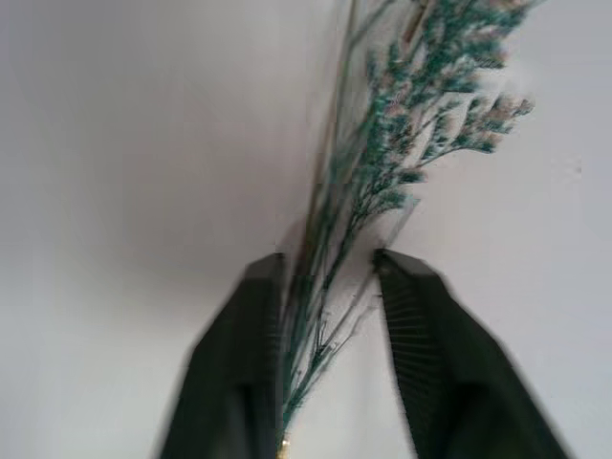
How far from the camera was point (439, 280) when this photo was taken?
0.079 meters

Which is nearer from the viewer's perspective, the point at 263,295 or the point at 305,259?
the point at 263,295

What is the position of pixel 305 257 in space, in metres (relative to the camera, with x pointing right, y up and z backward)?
(0.001, -0.008, -0.102)

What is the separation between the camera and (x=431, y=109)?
8.5cm

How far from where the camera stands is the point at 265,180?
101 mm

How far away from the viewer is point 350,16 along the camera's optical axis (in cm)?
8.9

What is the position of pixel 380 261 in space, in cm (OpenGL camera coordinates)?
(1.8, -0.8, -8.7)

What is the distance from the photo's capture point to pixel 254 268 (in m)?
0.082

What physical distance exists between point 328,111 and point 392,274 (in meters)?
0.043

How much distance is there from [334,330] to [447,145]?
0.057m

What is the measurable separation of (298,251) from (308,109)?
0.037 meters

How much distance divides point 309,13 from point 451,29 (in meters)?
0.033

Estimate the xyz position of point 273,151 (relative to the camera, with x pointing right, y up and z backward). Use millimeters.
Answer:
(-7, 20, -99)

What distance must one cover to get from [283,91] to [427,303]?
0.202 ft

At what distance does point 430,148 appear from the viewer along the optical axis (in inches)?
3.60

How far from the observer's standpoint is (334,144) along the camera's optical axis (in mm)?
96

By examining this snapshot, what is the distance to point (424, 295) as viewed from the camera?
7.4 centimetres

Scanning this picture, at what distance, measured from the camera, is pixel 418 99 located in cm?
8.2

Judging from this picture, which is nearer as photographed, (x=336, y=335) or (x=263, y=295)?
(x=263, y=295)

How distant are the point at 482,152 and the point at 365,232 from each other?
3.8 centimetres
